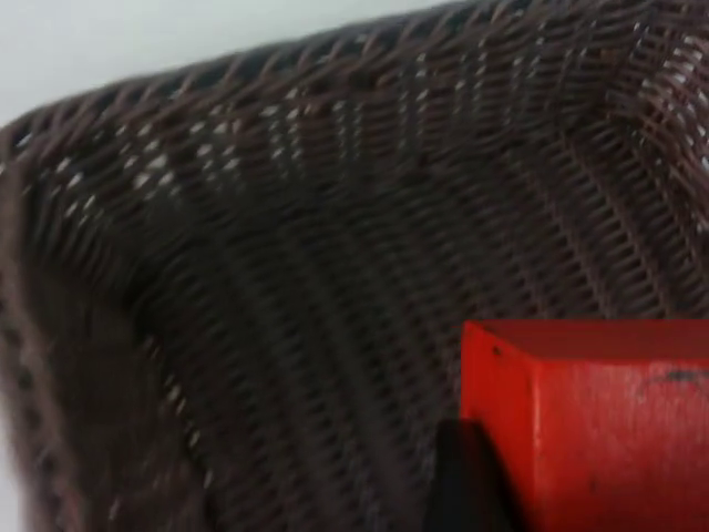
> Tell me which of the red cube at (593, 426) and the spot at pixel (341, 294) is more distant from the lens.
the spot at pixel (341, 294)
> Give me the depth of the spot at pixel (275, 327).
24.2 centimetres
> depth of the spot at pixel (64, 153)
19.5 centimetres
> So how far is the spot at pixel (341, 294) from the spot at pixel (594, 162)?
12.3 centimetres
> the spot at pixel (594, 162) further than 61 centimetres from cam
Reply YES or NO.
NO
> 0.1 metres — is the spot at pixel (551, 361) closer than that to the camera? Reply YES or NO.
YES
